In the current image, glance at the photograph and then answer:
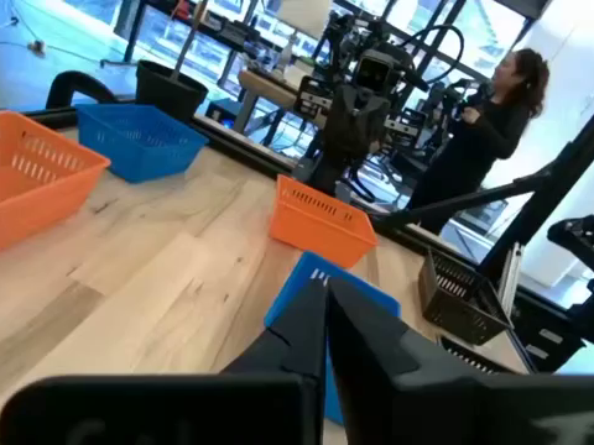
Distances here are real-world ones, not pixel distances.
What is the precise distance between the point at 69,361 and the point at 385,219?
2.031ft

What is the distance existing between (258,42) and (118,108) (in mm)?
3509

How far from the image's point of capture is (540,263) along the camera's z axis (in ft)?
13.367

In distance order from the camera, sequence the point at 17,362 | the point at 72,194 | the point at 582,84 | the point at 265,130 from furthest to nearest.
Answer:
the point at 582,84
the point at 265,130
the point at 72,194
the point at 17,362

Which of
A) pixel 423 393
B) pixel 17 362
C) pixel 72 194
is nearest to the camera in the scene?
pixel 423 393

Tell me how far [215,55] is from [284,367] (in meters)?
4.582

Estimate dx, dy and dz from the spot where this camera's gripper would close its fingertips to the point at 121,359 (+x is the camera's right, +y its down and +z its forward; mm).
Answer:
(-130, 76, 166)

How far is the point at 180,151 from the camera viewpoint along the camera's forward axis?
1.776ft

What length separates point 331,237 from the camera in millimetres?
542

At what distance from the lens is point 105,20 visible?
458.1 centimetres

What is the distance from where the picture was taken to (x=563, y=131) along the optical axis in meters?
4.475

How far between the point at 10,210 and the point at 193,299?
16.1cm

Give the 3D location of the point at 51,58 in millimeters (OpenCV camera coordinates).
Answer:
(-2241, -1494, 3581)

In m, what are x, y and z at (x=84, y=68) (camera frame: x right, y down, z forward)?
(-1.981, -1.436, 3.676)

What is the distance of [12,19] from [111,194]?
476.5cm

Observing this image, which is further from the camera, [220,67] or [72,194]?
[220,67]

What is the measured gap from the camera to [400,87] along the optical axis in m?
0.615

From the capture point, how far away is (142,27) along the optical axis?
14.824 feet

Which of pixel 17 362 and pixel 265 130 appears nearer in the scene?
pixel 17 362

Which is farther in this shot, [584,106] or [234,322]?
[584,106]

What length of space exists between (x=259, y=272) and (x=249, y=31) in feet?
12.327

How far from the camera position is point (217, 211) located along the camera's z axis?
0.539 m

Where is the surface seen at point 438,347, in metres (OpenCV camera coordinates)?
(0.024, 0.021, 0.068)

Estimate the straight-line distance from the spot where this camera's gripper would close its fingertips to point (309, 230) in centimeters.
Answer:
42.9

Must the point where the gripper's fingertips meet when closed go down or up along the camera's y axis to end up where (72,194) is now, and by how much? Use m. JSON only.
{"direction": "up", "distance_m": 0.045}

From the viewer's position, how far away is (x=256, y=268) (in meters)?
0.460

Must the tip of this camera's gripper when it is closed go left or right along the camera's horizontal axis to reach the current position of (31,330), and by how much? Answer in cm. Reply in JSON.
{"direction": "left", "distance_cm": 18.6}
